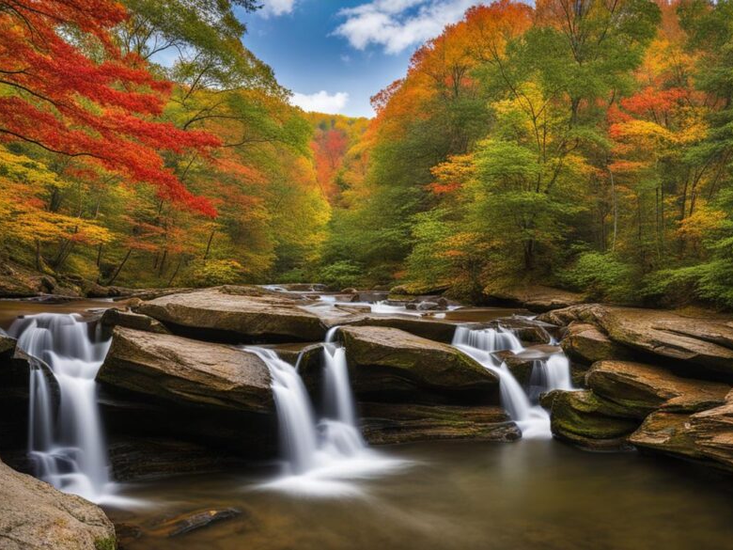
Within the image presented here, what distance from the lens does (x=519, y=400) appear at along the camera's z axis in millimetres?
8577

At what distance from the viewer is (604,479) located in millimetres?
6176

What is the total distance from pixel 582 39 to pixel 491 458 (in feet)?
55.7

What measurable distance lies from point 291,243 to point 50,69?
20262 mm

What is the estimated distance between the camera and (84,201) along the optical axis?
1744 cm

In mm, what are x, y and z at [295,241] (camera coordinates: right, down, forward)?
(-4041, -1936, 25723)

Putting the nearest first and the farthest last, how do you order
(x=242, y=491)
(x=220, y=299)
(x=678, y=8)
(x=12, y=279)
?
(x=242, y=491) < (x=220, y=299) < (x=12, y=279) < (x=678, y=8)

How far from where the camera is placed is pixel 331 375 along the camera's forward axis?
799 centimetres

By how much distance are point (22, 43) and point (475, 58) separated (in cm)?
1778

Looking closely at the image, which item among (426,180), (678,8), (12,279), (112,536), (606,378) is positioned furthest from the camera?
(426,180)

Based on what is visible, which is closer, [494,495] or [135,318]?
[494,495]

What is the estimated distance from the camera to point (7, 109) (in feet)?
22.5

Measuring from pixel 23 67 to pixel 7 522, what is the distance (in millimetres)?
7292

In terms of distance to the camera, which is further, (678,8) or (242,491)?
(678,8)

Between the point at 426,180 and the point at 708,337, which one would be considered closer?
the point at 708,337

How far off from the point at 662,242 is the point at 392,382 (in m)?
8.39

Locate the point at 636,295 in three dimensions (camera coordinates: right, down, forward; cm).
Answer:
(691, 53, 1144)

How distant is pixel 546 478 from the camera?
631 cm

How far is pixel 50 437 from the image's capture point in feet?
20.4

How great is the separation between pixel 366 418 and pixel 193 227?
47.3ft

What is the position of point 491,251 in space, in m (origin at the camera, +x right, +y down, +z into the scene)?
(4.73, -0.89, 16.93)

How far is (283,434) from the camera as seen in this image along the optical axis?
7020 mm

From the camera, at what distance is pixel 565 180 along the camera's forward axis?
15.8 meters
